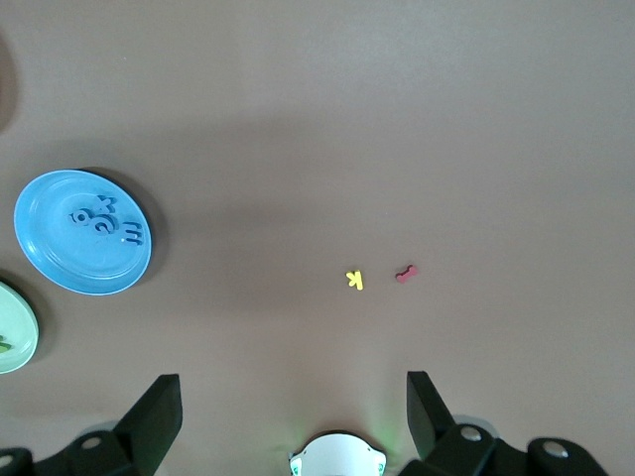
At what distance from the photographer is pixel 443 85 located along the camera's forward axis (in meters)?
0.506

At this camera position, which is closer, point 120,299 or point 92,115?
point 92,115

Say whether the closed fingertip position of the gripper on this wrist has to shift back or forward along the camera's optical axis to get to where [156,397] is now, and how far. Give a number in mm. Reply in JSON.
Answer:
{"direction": "back", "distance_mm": 35}

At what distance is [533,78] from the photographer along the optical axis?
0.502m

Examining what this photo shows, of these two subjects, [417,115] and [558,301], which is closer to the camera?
[417,115]

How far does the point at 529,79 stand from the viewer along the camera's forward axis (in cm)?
50.3

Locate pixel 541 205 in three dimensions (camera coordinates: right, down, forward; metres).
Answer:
(0.330, -0.051, 0.568)

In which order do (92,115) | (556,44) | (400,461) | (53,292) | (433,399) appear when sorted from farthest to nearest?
(400,461) > (53,292) > (92,115) > (556,44) > (433,399)

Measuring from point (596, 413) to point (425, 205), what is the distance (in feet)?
1.815

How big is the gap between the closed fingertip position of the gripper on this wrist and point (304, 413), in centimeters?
62.3

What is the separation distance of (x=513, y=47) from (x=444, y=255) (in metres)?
0.299

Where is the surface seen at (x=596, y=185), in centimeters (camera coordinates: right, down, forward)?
(40.5, -7.9, 55.6)

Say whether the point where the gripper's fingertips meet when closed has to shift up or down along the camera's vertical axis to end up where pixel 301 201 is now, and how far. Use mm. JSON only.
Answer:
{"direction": "up", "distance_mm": 116}

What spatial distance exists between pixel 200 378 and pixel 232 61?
1.743 ft

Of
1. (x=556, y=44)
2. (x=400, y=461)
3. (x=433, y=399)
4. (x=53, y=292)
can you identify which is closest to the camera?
(x=433, y=399)

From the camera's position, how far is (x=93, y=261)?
1.946 feet

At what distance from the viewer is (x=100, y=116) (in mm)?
522

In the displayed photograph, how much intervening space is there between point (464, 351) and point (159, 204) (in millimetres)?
561

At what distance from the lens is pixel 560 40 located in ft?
1.589

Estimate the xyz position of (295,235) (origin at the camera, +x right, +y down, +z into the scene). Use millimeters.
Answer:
(-38, -6, 588)

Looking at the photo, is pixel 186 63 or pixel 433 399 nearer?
pixel 433 399

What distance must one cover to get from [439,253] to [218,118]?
38.1 centimetres

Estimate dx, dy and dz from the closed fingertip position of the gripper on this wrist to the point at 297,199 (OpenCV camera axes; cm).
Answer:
(-2.3, -11.8, 40.3)

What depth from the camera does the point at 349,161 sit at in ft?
1.787

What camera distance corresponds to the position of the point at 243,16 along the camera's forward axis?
1.561 ft

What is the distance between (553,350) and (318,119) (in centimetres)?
56.5

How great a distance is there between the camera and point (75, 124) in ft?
1.725
